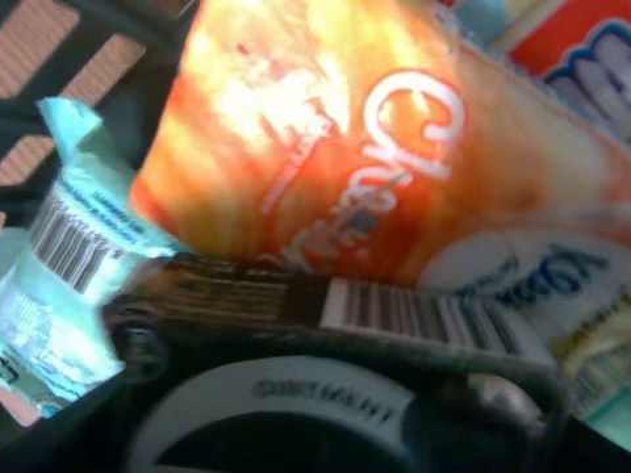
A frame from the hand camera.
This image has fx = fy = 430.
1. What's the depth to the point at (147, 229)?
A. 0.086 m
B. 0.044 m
A
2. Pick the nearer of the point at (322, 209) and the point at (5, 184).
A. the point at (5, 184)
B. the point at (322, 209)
B
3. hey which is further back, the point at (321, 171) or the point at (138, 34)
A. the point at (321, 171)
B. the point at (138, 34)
B
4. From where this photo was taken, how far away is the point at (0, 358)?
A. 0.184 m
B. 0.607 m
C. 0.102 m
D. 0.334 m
C
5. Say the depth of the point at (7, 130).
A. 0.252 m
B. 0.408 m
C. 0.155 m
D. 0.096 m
D
